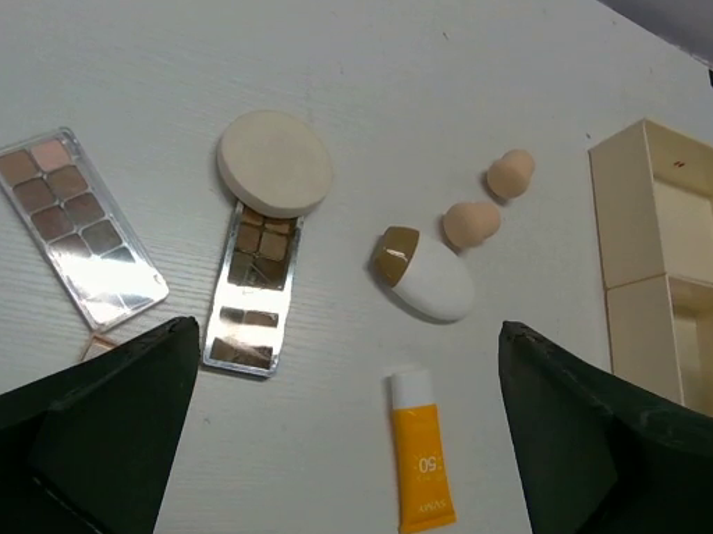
Operator: Tell me how far into the scene pixel (623, 24) sits, measured from the camera. Measure in cm. Tell me briefly.
Robot: The camera is 71.6 centimetres from pixel (623, 24).
Operator: In this picture, how far from the camera is pixel (325, 519) in cm? Tell me briefly.
Robot: Looks like 37.5 centimetres.
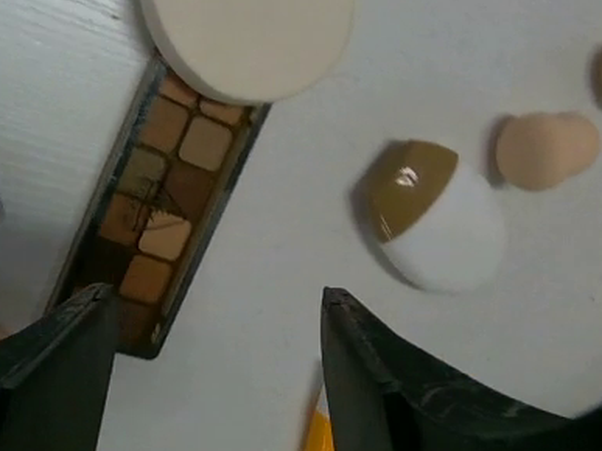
Operator: Tell me how far into the scene pixel (329, 448) sits, measured from the camera. Measure in cm. Tell me briefly.
Robot: The camera is 31.9 centimetres from pixel (329, 448).
Operator: In this picture, how far from the camera is pixel (210, 178) in cm? Tell me briefly.
Robot: Looks like 25.5 centimetres.
